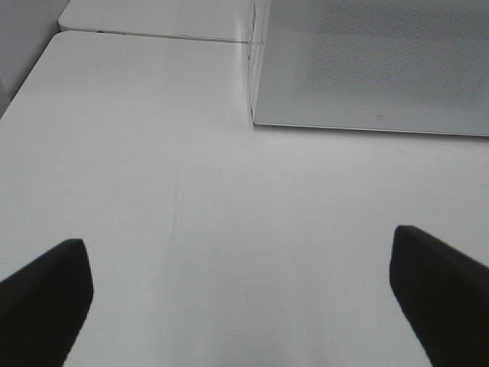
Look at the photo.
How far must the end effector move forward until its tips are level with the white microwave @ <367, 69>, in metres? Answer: 0.370
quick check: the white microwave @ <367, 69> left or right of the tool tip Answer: right
